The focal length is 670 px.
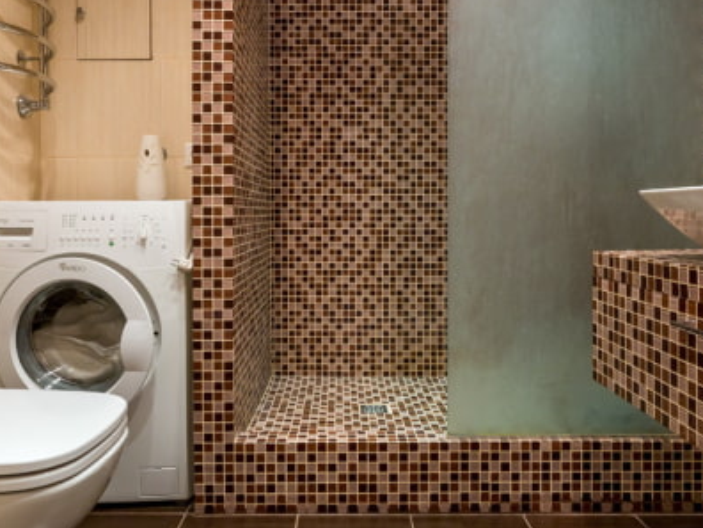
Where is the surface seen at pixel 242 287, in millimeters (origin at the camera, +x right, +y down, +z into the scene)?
(-348, 70, 2151)

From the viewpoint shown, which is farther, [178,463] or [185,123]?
[185,123]

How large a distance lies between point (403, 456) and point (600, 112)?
3.83ft

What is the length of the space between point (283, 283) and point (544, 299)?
1239mm

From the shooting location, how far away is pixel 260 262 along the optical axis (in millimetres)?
2532

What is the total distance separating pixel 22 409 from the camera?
1415 mm

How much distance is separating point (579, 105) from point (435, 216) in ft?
3.33

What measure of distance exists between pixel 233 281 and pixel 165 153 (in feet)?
2.59

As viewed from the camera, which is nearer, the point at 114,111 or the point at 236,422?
the point at 236,422

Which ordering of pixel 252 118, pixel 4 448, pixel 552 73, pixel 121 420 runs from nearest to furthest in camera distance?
pixel 4 448 → pixel 121 420 → pixel 552 73 → pixel 252 118

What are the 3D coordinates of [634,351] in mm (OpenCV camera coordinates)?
(635, 192, 1524)

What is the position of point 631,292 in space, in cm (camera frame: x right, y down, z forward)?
(63, 6, 152)

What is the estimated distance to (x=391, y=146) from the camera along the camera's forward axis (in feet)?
9.30

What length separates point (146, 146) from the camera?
2.33 m

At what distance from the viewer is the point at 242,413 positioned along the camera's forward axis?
6.96ft

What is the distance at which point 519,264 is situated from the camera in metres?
2.00

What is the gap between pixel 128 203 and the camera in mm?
2020

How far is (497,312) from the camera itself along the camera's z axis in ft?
6.63

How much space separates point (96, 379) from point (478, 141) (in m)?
1.38

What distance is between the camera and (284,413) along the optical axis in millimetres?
2348

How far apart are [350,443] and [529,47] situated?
129 centimetres

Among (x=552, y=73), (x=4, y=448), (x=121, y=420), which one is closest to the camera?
(x=4, y=448)

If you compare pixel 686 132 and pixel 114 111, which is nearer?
pixel 686 132
